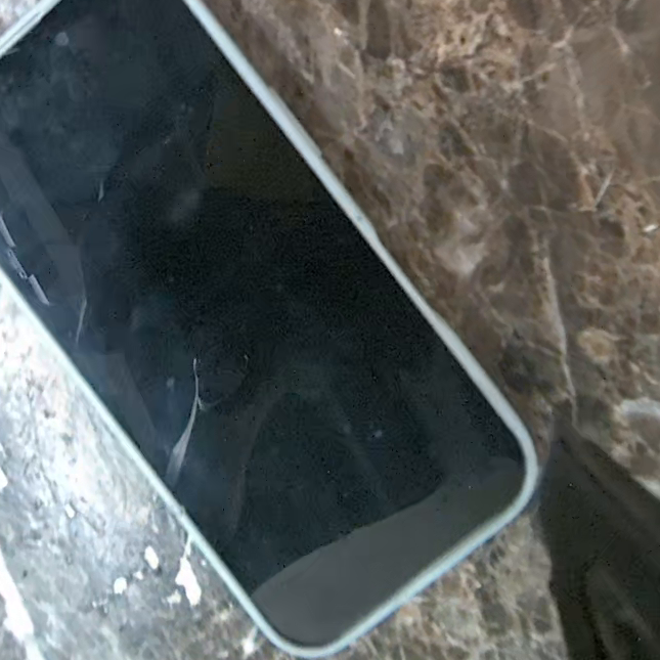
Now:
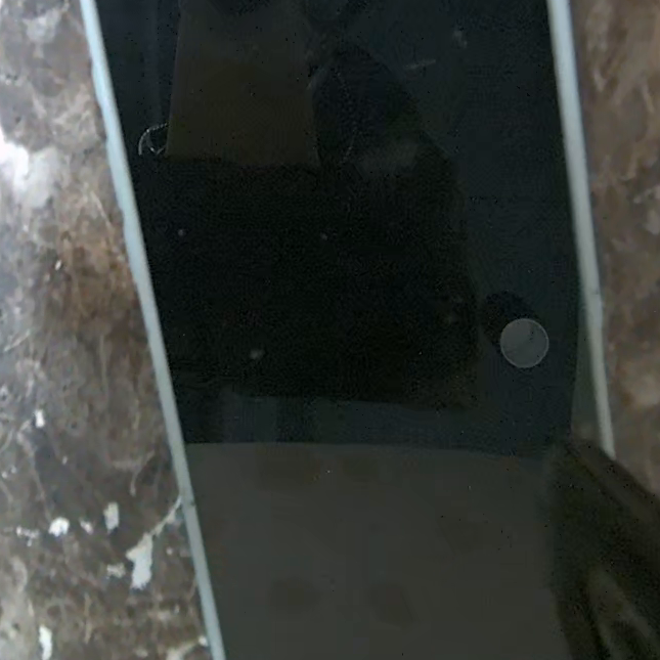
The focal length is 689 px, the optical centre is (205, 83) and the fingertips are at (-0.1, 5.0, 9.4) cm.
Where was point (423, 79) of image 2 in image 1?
[176, 143]
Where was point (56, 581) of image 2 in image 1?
[138, 629]
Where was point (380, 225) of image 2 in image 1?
[202, 252]
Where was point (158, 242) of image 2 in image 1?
[71, 344]
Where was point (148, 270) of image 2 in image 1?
[75, 365]
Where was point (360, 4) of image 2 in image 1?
[118, 120]
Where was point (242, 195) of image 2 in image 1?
[108, 284]
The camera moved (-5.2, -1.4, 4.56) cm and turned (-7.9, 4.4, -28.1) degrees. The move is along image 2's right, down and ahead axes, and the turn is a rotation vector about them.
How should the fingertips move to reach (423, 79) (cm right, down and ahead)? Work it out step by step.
In image 1: (176, 143)
Lens distortion: small
Corrected for the turn = (176, 143) rotated by (7.9, -4.4, 28.1) degrees = (123, 18)
Disparity in x = 123 - 423 = -300 px
Pixels from centre = 123 - 205 = -82 px
Depth = (focal length × move right - pixels from centre × move ahead) / disparity = (689 × (-5.2) - (-82) × 4.56) / (-300) = (-3582.8 - (-373.92)) / (-300) = -3208.88 / (-300) = 10.7 cm
Right of the camera = (x - centre x) × depth / focal length = (423 - 205) × 10.7 / 689 = 3.4 cm
Down from the camera = (y - centre y) × depth / focal length = (79 - 83) × 10.7 / 689 = -0.1 cm
From the fingertips = (right, down, depth) - fingertips = (3.4, -0.1, 10.7) - (-0.1, 5.0, 9.4) = (3.5, -5.1, 1.3) cm
Would closing now pinch that exact spot? no
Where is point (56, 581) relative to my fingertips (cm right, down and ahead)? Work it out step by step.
In image 1: (138, 629)
Lens distortion: small
Corrected for the turn = (138, 629) rotated by (7.9, -4.4, 28.1) degrees = (-119, 403)
Disparity in y = 403 - 581 = -178 px
Pixels from centre = 403 - 83 = 320 px
Depth = (focal length × move down - pixels from centre × move ahead) / disparity = (689 × (-1.4) - 320 × 4.56) / (-178) = (-964.6 - 1459.2) / (-178) = -2423.8 / (-178) = 13.6 cm
Right of the camera ≈ -2.9 cm
Down from the camera ≈ 9.2 cm
From the fingertips = (right, down, depth) - fingertips = (-2.9, 9.2, 13.6) - (-0.1, 5.0, 9.4) = (-2.8, 4.2, 4.2) cm
Would closing now pinch that exact spot? no
